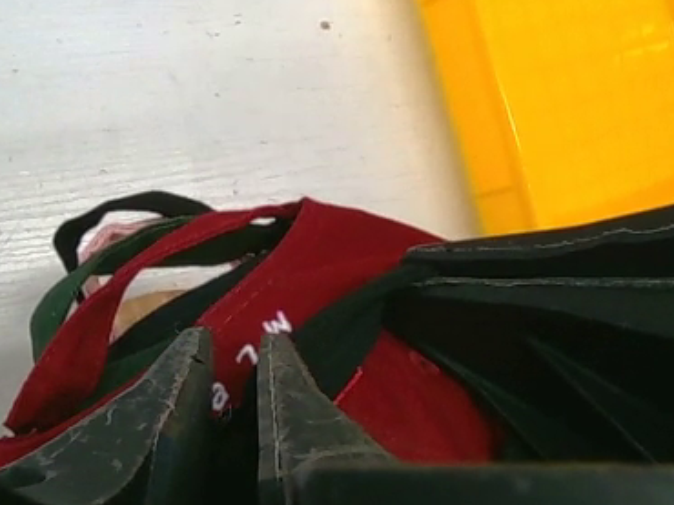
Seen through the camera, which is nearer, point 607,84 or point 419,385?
point 419,385

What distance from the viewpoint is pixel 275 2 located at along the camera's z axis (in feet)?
1.37

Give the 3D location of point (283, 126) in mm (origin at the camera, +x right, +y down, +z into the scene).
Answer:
(-31, -72, 412)

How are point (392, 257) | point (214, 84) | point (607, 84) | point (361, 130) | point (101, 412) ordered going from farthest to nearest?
point (607, 84) → point (361, 130) → point (214, 84) → point (392, 257) → point (101, 412)

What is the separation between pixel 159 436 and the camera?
87mm

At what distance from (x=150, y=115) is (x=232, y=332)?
0.25 meters

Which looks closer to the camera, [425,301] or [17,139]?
[425,301]

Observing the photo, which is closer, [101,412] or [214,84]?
[101,412]

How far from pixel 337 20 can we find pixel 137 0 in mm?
121

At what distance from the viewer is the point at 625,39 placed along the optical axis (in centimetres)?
54.1

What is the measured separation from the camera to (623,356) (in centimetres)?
14.2

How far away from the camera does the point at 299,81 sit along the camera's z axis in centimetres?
41.9

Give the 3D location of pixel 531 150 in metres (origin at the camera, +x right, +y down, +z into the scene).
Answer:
(0.128, -0.068, 0.492)

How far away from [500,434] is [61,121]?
27.8cm

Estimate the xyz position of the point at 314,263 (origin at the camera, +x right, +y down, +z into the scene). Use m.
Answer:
(-0.006, 0.003, 0.183)

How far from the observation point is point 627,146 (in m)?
0.53

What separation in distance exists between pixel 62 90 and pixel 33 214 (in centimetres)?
6.6

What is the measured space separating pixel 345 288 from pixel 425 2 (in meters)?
0.32

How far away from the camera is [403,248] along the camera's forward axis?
0.20 meters

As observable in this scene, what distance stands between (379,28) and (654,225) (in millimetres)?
323

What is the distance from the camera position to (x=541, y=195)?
0.49m

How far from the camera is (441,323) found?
16.8 centimetres

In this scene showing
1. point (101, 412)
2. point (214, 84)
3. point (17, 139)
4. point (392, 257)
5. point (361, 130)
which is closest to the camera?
point (101, 412)
